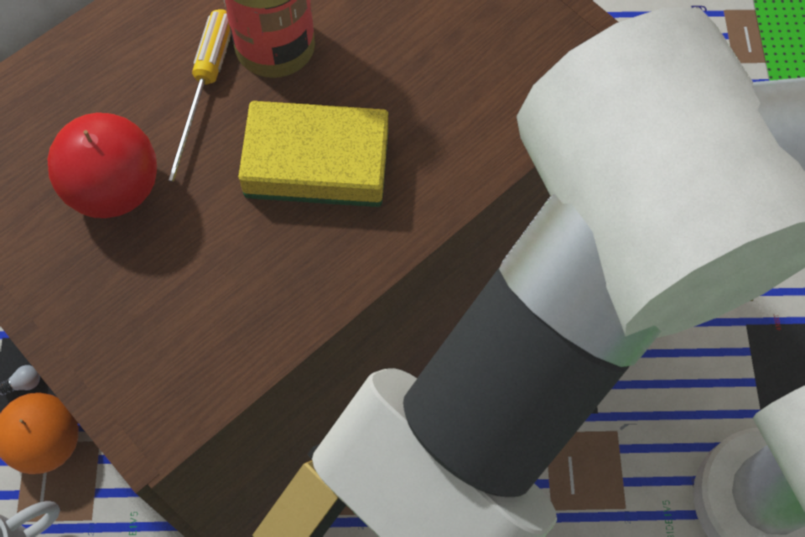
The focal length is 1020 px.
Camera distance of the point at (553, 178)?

Close to 0.407 m.

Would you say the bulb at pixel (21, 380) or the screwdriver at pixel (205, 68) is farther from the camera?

The bulb, I'd say.

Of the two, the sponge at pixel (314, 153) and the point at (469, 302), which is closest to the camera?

The sponge at pixel (314, 153) is closer to the camera.

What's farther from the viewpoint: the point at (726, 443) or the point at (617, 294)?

The farther one is the point at (726, 443).

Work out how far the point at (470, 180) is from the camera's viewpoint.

The point at (470, 180) sits about 0.680 m away.

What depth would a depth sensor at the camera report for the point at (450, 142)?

I'd say 0.691 m.

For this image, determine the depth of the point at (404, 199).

Around 0.673 m.

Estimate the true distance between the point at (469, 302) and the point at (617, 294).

Estimated: 0.445 m.

